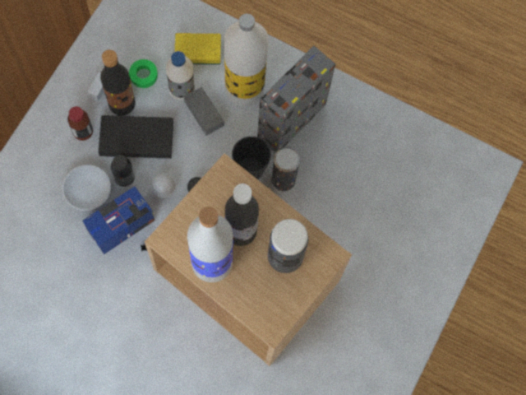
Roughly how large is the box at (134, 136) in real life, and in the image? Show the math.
True size ~ 15.5 cm
Edges: (99, 135), (171, 138)
Apparent size = sqrt((171 - 99)**2 + (138 - 135)**2) = 72 px
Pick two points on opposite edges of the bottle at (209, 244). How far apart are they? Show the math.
True size ~ 7.2 cm
Edges: (188, 244), (232, 244)
Apparent size = 232 - 188 = 44 px
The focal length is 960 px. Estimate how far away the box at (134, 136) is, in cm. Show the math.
Distance from the camera = focal length * true size / apparent size = 960 * 15.5 / 72 = 206.7 cm
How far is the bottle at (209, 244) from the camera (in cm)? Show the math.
Distance from the camera = focal length * true size / apparent size = 960 * 7.2 / 44 = 157.1 cm
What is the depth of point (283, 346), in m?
1.90
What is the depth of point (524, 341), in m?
2.77
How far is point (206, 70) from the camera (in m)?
2.15
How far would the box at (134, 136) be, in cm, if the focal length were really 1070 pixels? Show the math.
Distance from the camera = focal length * true size / apparent size = 1070 * 15.5 / 72 = 230.3 cm
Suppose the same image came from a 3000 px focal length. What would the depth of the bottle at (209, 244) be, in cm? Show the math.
Distance from the camera = focal length * true size / apparent size = 3000 * 7.2 / 44 = 490.9 cm
